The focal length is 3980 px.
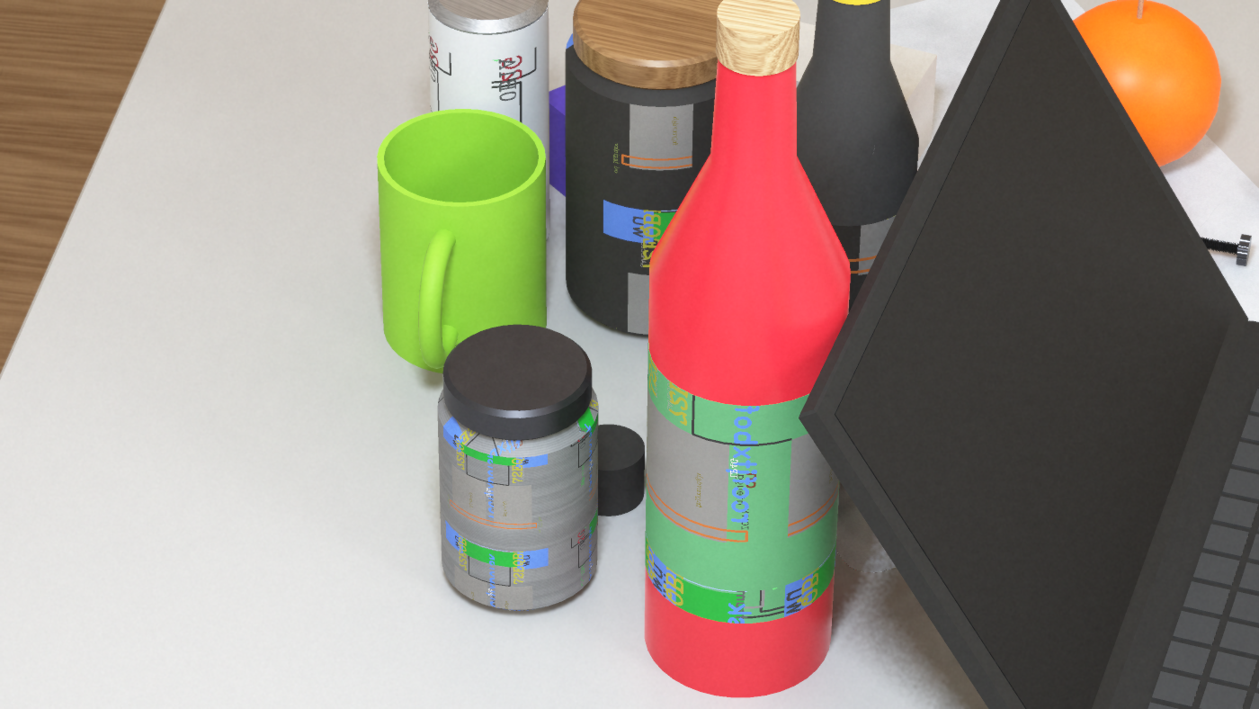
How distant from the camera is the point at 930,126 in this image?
1.884 meters

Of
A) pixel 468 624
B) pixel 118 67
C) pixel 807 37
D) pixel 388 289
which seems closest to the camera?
pixel 468 624

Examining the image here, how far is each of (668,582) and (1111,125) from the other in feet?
0.988

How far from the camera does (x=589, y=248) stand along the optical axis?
1.750 meters

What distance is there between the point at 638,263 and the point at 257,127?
24.9 cm

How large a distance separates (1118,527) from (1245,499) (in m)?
0.082

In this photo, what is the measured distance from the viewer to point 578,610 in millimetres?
1629

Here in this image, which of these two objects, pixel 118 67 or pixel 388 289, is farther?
pixel 118 67

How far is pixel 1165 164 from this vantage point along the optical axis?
1.865 metres

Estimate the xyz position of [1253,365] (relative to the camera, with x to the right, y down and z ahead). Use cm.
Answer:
(27.3, 0.5, 173.9)

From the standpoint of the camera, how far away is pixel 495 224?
67.03 inches

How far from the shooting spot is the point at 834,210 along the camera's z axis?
1640 millimetres

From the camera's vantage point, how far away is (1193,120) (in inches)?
72.29

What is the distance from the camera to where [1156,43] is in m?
1.828

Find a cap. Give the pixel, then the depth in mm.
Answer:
(620, 470), 1660 mm

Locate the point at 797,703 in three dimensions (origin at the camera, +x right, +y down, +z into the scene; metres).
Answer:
(0.067, 0.139, 1.587)

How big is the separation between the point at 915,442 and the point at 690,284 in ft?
0.349

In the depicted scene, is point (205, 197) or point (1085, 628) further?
point (205, 197)
